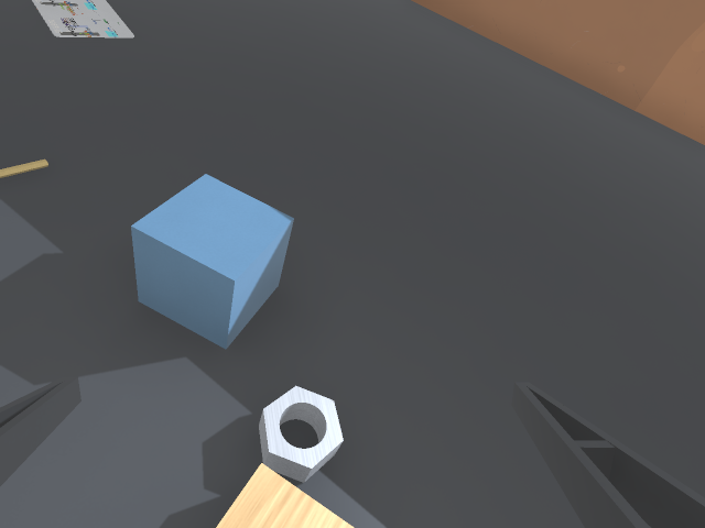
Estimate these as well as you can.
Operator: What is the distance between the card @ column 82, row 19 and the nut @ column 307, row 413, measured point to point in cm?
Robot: 35.4 cm
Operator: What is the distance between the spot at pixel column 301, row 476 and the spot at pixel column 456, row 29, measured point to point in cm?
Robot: 62.4 cm
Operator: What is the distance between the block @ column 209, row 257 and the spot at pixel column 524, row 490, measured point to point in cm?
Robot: 14.8 cm
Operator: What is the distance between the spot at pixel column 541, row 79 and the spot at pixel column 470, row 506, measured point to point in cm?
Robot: 53.7 cm
